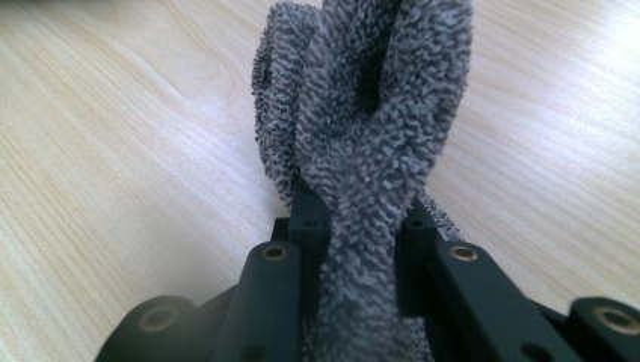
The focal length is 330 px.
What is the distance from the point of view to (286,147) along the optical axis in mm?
100

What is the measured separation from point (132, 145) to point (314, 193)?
0.10m

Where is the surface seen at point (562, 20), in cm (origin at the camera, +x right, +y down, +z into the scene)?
(15.7, -10.4, 21.1)

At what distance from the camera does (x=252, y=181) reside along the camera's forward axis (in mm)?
139

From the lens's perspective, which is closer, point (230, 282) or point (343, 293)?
point (343, 293)

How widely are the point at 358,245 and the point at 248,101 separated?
0.368 feet

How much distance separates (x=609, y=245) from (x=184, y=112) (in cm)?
19.6

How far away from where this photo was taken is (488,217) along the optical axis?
0.457 feet

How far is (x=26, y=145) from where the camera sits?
5.52 inches

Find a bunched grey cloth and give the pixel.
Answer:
(363, 127)

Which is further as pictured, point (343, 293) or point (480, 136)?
point (480, 136)

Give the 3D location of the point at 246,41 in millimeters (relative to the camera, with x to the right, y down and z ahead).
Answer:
(-40, -77, 181)

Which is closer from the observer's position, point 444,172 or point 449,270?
point 449,270

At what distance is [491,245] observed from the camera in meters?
0.13

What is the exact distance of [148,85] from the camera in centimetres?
16.1

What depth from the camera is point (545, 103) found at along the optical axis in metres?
0.17

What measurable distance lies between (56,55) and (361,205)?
186mm

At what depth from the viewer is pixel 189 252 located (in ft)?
0.41
